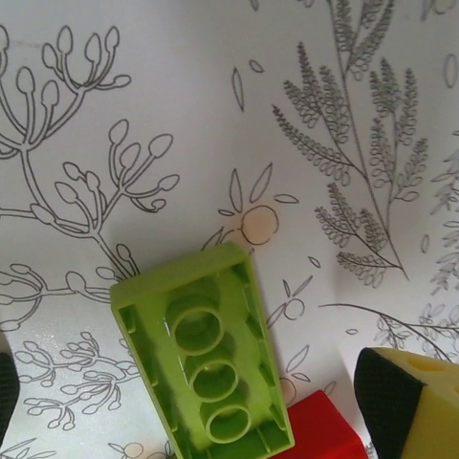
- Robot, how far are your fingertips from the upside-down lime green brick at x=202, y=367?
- Something like 6 millimetres.
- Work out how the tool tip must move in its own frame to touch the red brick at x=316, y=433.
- Travel 40 millimetres to the right, 30 millimetres down and 3 millimetres forward.
